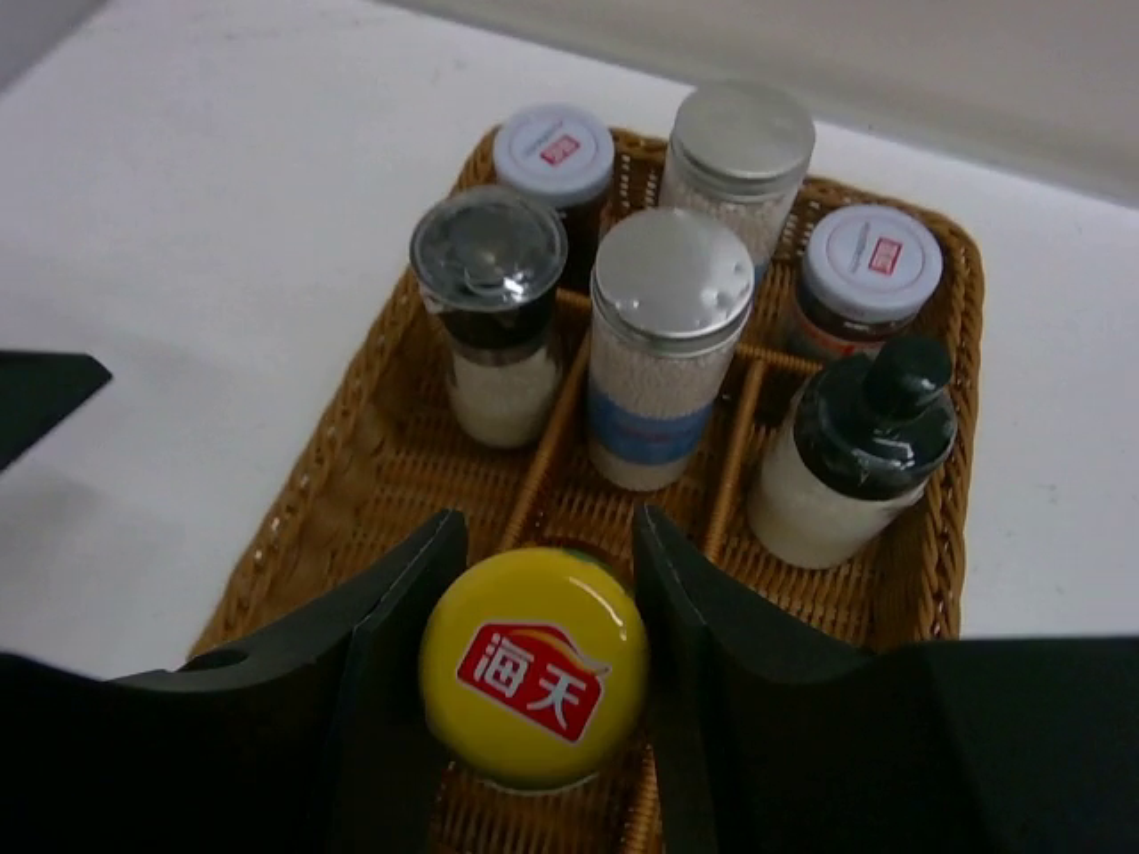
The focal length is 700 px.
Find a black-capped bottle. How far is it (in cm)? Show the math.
Position in the image: (856, 452)
Edges: (793, 406), (922, 492)
Size in the image = sqrt((922 - 793)^2 + (492 - 406)^2) = 155 px
Real size ≈ 5.9 cm
Distance from the camera = focal length * real size / size in the image = 700 * 5.9 / 155 = 26.6 cm
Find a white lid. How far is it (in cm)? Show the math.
Position in the image: (552, 146)
Edges: (493, 156), (613, 156)
Size in the image = 613 - 493 = 120 px
Real size ≈ 6.0 cm
Distance from the camera = focal length * real size / size in the image = 700 * 6.0 / 120 = 35.0 cm
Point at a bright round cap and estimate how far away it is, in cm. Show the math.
Position in the image: (536, 644)
Edges: (533, 548), (533, 790)
Size in the image = 790 - 548 = 242 px
Real size ≈ 3.2 cm
Distance from the camera = focal length * real size / size in the image = 700 * 3.2 / 242 = 9.3 cm
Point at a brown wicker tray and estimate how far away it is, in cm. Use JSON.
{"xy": [385, 461], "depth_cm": 37.5}
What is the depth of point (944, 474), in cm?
32.2
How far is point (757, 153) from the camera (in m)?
0.28
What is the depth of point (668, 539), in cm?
11.8
